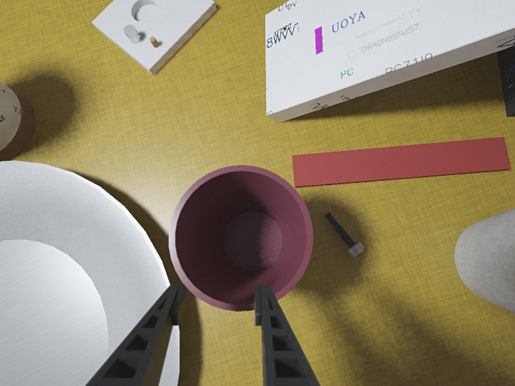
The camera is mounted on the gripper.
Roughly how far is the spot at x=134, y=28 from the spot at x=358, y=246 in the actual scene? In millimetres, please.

around 235mm

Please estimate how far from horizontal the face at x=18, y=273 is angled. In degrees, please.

around 0 degrees

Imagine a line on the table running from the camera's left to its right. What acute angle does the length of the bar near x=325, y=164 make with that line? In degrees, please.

around 4 degrees

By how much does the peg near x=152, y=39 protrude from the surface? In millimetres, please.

around 7mm

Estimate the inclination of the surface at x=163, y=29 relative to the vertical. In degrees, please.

around 90 degrees

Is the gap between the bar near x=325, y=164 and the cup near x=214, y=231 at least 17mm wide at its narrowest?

yep

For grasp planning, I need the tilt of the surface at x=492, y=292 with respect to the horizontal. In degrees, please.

around 83 degrees

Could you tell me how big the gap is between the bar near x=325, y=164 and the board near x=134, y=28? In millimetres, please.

around 132mm

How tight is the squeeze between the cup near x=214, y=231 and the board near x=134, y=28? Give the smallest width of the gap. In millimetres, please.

around 132mm

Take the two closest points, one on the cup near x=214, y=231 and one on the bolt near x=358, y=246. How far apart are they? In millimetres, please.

around 28mm

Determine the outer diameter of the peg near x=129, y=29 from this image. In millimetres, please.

around 9mm

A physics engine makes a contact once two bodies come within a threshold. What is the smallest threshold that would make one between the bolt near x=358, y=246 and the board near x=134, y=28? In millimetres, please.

around 177mm

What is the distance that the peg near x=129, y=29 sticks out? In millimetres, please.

around 11mm

